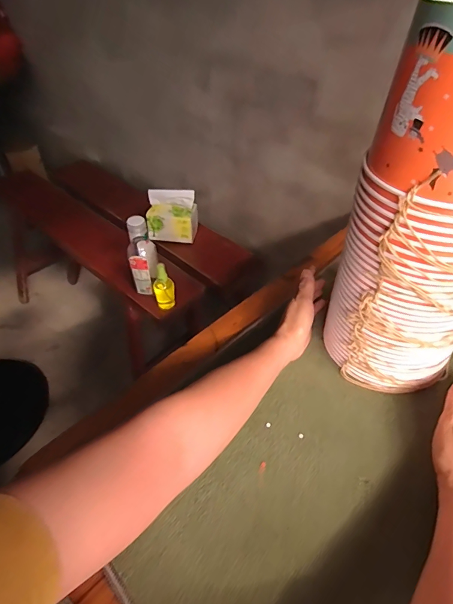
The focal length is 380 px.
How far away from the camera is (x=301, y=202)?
3.607ft

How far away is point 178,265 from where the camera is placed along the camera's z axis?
38.08 inches

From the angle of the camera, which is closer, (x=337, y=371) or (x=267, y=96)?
(x=337, y=371)

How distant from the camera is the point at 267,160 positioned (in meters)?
1.082

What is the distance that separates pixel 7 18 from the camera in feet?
5.227

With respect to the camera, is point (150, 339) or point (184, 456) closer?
point (184, 456)

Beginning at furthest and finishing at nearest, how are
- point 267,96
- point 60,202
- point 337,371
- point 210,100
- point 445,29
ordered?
point 60,202 → point 210,100 → point 267,96 → point 337,371 → point 445,29

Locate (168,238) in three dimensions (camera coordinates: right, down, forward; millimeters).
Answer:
(-166, -184, 1095)

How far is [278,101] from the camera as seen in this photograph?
940 mm

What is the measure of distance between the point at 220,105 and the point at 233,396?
37.11 inches

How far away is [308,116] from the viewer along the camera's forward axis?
918 millimetres

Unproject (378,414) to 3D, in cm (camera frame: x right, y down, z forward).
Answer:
(18.7, 13.8, 46.7)

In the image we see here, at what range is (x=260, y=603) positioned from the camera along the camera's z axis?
0.342 metres

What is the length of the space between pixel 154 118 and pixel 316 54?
0.913 metres

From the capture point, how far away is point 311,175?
1.027m

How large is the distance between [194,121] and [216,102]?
149 millimetres

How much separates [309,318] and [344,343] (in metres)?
0.056

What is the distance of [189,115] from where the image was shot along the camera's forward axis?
1.213 m

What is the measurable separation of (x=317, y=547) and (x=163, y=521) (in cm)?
15.6

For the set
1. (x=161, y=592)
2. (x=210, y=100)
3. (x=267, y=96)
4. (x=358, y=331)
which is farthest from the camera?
(x=210, y=100)

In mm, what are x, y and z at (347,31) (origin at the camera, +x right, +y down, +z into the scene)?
(244, -544, 765)

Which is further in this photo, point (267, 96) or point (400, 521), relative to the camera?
point (267, 96)

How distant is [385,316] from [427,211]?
128mm
